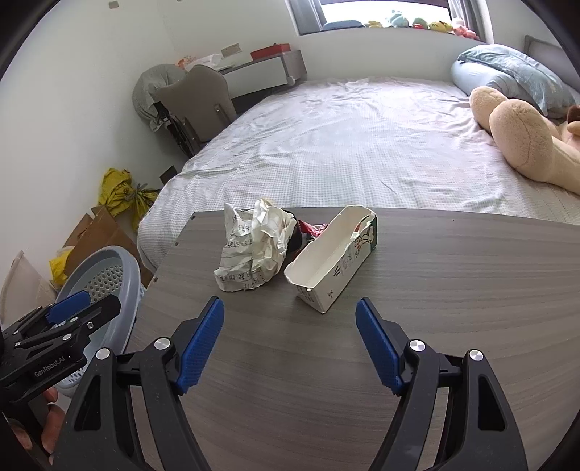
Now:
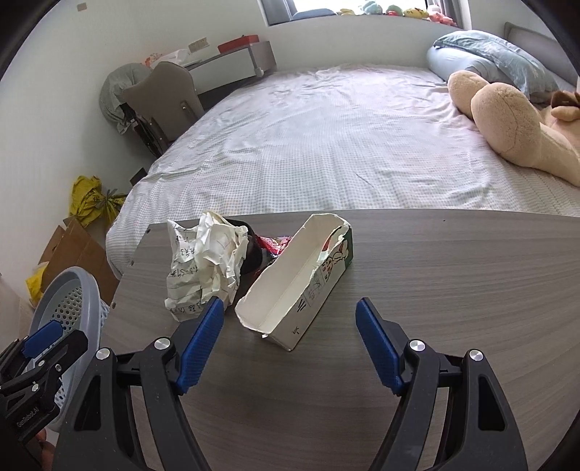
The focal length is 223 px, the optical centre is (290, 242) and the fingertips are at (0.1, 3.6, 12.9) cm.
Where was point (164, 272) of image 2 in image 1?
[210, 250]
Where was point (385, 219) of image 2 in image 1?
[404, 216]
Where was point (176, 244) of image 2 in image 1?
[233, 222]
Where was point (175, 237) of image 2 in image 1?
[232, 216]
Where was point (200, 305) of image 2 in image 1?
[249, 274]
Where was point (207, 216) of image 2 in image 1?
[260, 202]
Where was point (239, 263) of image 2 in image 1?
[287, 239]
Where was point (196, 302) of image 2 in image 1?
[246, 271]
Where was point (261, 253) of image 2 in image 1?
[301, 236]
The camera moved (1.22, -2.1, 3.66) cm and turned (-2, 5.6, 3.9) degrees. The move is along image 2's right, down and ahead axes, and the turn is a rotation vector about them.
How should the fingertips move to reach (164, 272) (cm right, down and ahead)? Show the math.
In image 1: (210, 250)
Lens distortion: too large to triangulate
Depth ≈ 19.5 cm
Right of the camera ≈ -12.5 cm
Down from the camera ≈ 3.0 cm
From the fingertips = (right, down, depth) - fingertips = (-12.5, 3.0, 19.5) - (0.1, 3.6, 12.9) = (-12.6, -0.6, 6.6) cm
If I closed now, would that point be between the fingertips? no
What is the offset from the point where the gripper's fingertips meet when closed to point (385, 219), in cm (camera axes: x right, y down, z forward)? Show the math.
In image 1: (404, 216)
Lens distortion: too large to triangulate
Depth ≈ 17.1 cm
Right of the camera ≈ 7.8 cm
Down from the camera ≈ -1.9 cm
From the fingertips = (right, down, depth) - fingertips = (7.8, -1.9, 17.1) - (0.1, 3.6, 12.9) = (7.7, -5.5, 4.2) cm
If I closed now, would that point be between the fingertips? no
